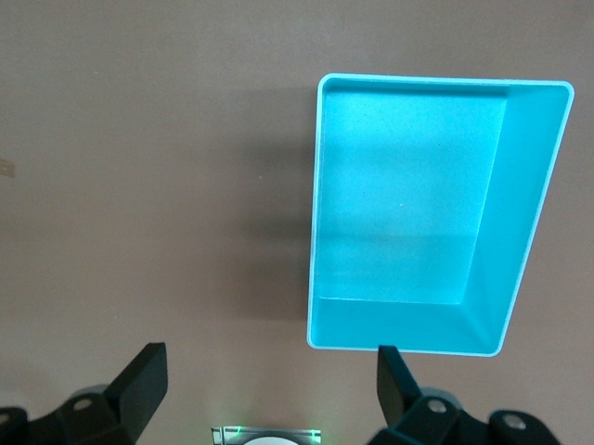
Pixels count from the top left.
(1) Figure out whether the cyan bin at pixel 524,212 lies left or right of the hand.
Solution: Right for the cyan bin at pixel 524,212.
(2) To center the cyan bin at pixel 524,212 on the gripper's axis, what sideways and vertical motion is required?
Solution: Move the gripper 26.2 centimetres right and 4.5 centimetres up.
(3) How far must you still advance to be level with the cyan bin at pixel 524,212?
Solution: Looks like 23.3 centimetres.
